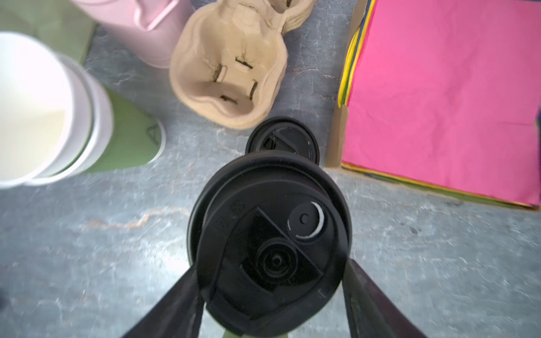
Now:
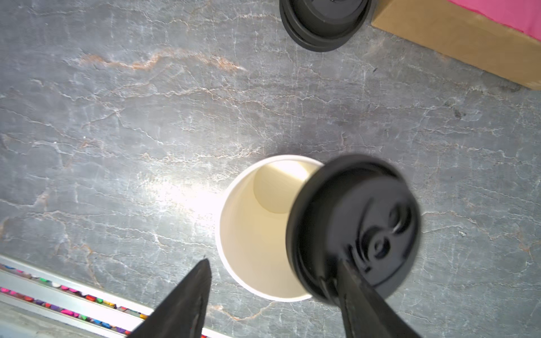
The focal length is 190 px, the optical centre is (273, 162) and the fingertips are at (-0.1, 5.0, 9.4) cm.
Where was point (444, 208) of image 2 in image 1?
[422, 318]
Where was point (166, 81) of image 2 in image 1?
[156, 234]
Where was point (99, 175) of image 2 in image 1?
[95, 325]
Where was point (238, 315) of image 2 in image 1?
out of view
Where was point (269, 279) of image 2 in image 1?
out of view
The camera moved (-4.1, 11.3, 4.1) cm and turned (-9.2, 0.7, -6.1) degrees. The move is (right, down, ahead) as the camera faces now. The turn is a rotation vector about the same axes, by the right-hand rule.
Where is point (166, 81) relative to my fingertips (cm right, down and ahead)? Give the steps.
Same point in image 1: (156, 234)
Lens distortion: small, but non-square pixels can throw off triangulation
Depth ≈ 20.7 cm
Right of the camera ≈ -11.7 cm
Down from the camera ≈ -8.3 cm
Offset = (right, down, depth) − fingertips = (-11.7, -8.3, 20.7) − (-0.1, 5.0, 9.4) = (-11.6, -13.3, 11.3) cm
Would closing now pinch that exact spot? no
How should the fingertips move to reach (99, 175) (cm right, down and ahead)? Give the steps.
Same point in image 1: (95, 325)
Lens distortion: small, but non-square pixels can throw off triangulation
Depth ≈ 21.9 cm
Right of the camera ≈ -20.2 cm
Down from the camera ≈ 1.3 cm
Offset = (right, down, depth) − fingertips = (-20.2, 1.3, 21.9) − (-0.1, 5.0, 9.4) = (-20.1, -3.7, 12.5) cm
Would closing now pinch that exact spot? no
